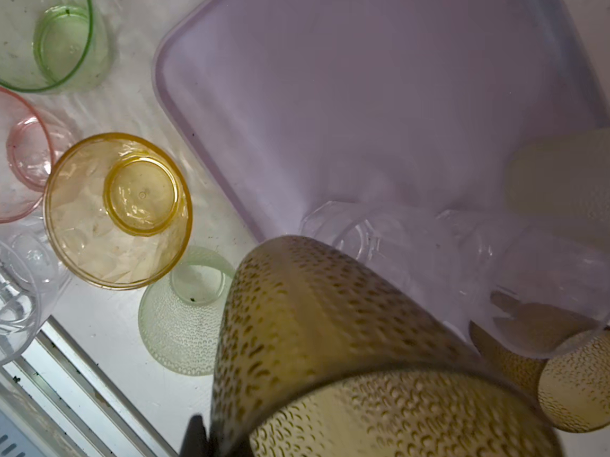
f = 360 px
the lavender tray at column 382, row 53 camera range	29.0 cm
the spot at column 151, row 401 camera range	29.8 cm
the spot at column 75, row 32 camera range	22.6 cm
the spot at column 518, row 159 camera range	32.5 cm
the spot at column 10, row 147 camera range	22.4 cm
